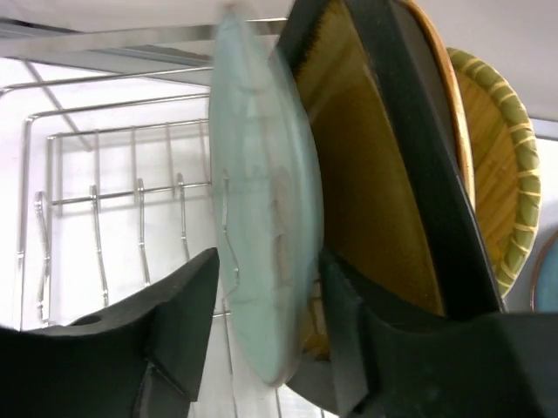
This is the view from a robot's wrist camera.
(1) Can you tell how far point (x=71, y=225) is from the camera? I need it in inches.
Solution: 11.9in
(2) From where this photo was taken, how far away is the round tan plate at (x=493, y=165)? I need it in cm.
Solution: 16.8cm
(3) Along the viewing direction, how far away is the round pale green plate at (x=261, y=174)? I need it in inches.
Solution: 6.1in
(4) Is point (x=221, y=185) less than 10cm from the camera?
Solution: no
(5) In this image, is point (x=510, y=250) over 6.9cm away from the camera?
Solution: yes
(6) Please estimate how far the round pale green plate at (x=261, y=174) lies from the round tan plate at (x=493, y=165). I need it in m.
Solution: 0.114m
